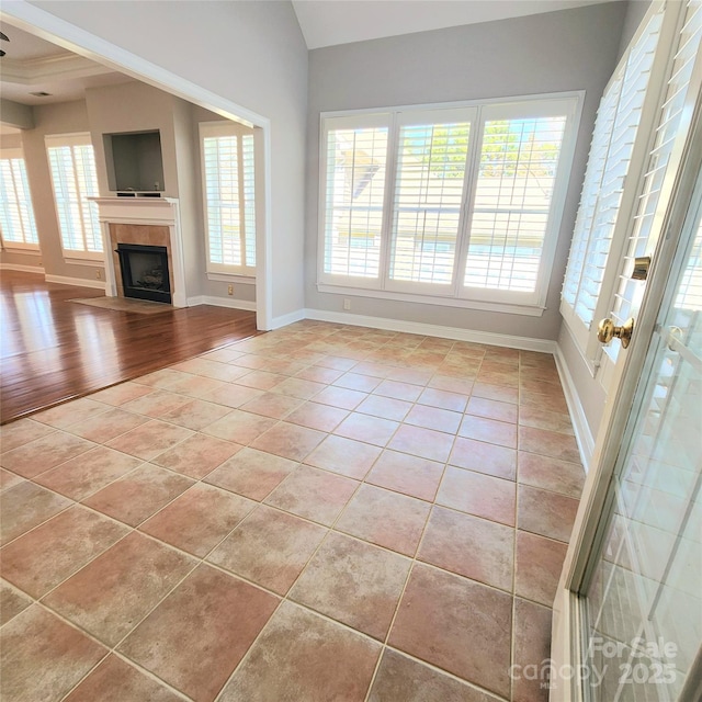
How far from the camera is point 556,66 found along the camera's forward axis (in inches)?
134

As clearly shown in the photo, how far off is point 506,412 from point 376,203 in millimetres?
2833

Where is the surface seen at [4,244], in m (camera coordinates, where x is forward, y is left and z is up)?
(7.69, 7.13, 2.20)

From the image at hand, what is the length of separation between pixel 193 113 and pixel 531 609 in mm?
6157

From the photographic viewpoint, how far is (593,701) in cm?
80

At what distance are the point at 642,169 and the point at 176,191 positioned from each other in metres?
5.19

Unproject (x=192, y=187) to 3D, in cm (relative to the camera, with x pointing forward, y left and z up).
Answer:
(526, 224, 231)

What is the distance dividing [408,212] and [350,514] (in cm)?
350

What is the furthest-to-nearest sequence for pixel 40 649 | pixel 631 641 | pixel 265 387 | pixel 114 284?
pixel 114 284 → pixel 265 387 → pixel 40 649 → pixel 631 641

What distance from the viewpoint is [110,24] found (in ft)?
7.39

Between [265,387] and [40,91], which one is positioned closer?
[265,387]

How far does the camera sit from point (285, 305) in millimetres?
4660

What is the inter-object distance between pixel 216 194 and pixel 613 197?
185 inches

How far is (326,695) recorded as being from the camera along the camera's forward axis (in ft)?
3.16

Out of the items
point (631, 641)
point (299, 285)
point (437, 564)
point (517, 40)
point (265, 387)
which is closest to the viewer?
point (631, 641)

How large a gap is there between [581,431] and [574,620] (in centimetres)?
151

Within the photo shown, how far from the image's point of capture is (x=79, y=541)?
141 centimetres

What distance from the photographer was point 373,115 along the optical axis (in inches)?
161

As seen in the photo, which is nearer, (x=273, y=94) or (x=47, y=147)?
(x=273, y=94)

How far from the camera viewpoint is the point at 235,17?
3156mm

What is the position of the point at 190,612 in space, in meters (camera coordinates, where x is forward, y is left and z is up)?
(1.16, 0.50, -0.81)

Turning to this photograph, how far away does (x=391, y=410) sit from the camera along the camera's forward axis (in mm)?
2580

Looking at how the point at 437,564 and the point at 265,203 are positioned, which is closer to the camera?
the point at 437,564
